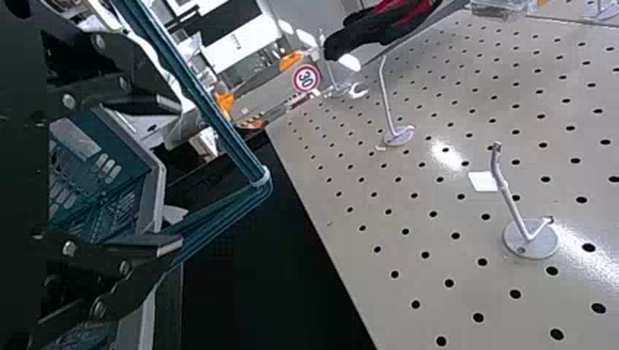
The point at [386, 308] is at a depth of 23.8 cm.
The distance from the camera to the point at [530, 60] is 36.9 cm.
Checking the point at [482, 234] against the point at [413, 193], the one with less depth is the point at [482, 234].
The distance separating the point at [386, 308] and the point at [482, 234] is roughly 9.5 cm.
Comparing the point at [593, 257] with the point at [475, 156], the nearer to the camera is the point at [593, 257].
